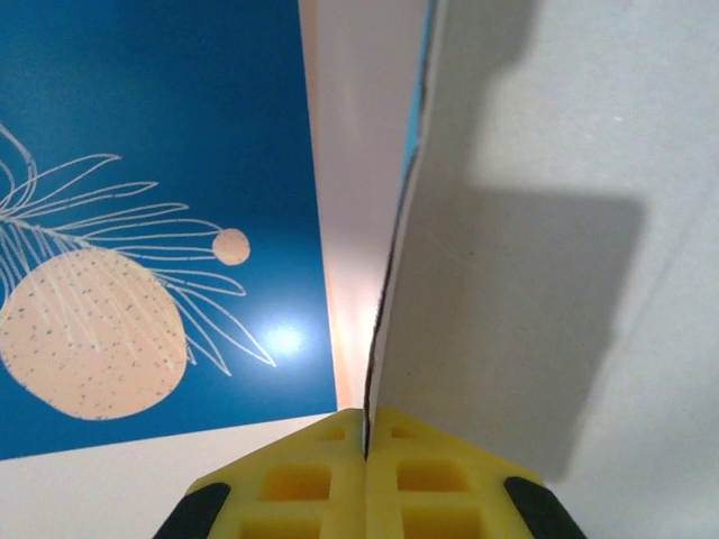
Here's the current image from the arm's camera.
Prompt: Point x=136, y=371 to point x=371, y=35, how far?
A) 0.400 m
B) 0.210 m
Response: A

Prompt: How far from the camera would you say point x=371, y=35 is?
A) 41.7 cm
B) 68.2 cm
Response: A

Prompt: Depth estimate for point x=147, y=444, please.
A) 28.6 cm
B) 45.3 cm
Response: B

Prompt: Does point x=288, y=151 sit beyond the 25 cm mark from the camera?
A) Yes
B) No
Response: A

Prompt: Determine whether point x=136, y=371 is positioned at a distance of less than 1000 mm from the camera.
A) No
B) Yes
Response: B

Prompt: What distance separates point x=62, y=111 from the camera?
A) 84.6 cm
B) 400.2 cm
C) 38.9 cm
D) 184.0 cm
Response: C

